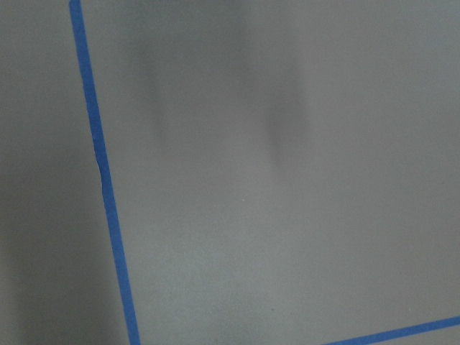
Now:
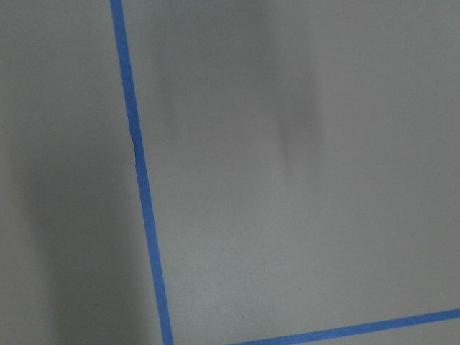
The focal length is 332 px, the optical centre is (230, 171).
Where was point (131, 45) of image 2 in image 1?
[95, 68]
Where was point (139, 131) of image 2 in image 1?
[105, 155]
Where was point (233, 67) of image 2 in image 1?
[201, 89]
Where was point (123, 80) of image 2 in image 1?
[87, 104]
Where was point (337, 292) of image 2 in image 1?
[309, 311]
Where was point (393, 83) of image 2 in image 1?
[360, 105]
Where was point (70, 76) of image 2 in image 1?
[31, 100]
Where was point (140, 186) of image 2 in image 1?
[107, 212]
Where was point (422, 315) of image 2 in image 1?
[392, 330]
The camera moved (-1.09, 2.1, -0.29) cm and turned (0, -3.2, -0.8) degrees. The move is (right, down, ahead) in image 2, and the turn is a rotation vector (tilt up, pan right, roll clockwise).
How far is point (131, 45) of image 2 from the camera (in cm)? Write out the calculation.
In image 1: (95, 68)
Lens distortion: small
Without the rotation = (95, 68) rotated by (0, 3.2, 0.8) degrees = (118, 68)
Shift in y = 68 - 45 = 23 px
Pixels from centre = 68 - 171 = -103 px
Depth = (focal length * move down - pixels from centre * move ahead) / shift = (332 * 2.1 - (-103) * (-0.29)) / 23 = (697.2 - 29.87) / 23 = 667.33 / 23 = 29.0 cm
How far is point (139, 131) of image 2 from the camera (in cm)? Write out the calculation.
In image 1: (105, 155)
Lens distortion: small
Without the rotation = (105, 155) rotated by (0, 3.2, 0.8) degrees = (126, 154)
Shift in y = 154 - 131 = 23 px
Pixels from centre = 154 - 171 = -17 px
Depth = (focal length * move down - pixels from centre * move ahead) / shift = (332 * 2.1 - (-17) * (-0.29)) / 23 = (697.2 - 4.93) / 23 = 692.27 / 23 = 30.1 cm
